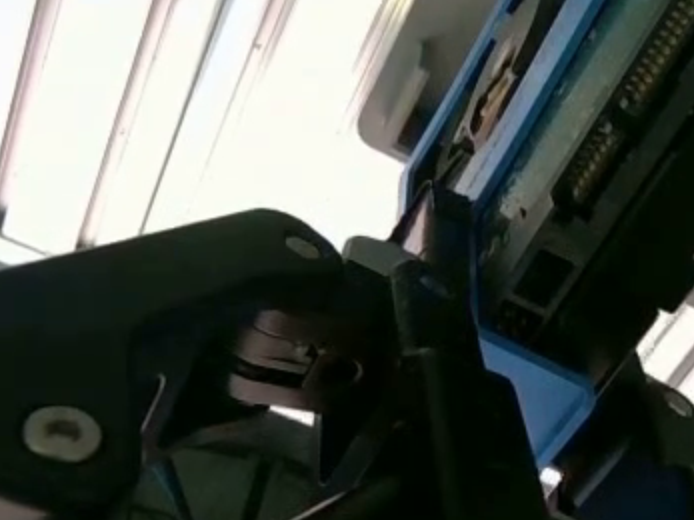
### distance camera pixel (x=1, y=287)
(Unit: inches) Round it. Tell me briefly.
In this image, the depth of pixel (x=1, y=287) is roughly 3 inches.

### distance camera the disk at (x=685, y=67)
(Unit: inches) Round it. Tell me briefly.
In this image, the depth of the disk at (x=685, y=67) is roughly 4 inches.

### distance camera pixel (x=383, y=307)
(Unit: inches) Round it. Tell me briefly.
In this image, the depth of pixel (x=383, y=307) is roughly 5 inches.

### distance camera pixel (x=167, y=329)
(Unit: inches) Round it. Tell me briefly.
In this image, the depth of pixel (x=167, y=329) is roughly 4 inches.

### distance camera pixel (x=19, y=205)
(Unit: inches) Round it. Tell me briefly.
In this image, the depth of pixel (x=19, y=205) is roughly 15 inches.

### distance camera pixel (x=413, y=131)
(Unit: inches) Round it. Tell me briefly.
In this image, the depth of pixel (x=413, y=131) is roughly 12 inches.

